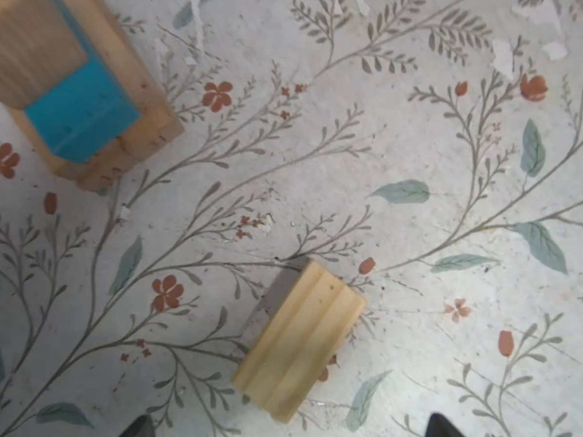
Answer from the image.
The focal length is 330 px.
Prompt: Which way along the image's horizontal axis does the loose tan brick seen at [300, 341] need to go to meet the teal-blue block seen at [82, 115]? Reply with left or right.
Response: Left

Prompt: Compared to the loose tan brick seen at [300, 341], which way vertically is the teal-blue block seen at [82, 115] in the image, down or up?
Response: Up

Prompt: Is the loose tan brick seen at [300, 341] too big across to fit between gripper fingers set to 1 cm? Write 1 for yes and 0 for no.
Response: 1

